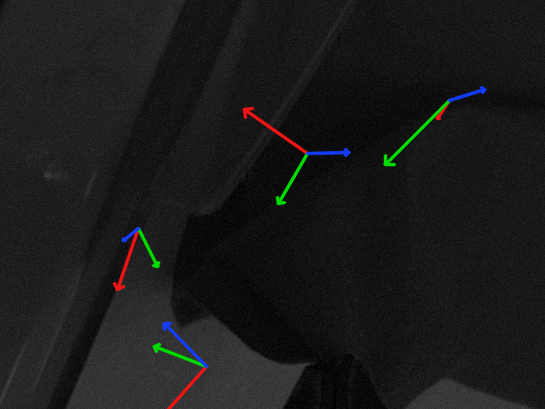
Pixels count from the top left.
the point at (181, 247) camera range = 172 mm
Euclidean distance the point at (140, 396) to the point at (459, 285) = 102 mm
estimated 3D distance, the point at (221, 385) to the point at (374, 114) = 80 mm
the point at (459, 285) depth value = 222 mm
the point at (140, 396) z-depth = 175 mm
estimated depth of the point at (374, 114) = 193 mm
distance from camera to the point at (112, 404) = 171 mm
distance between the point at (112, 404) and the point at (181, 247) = 40 mm
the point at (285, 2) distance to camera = 173 mm
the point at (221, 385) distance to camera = 187 mm
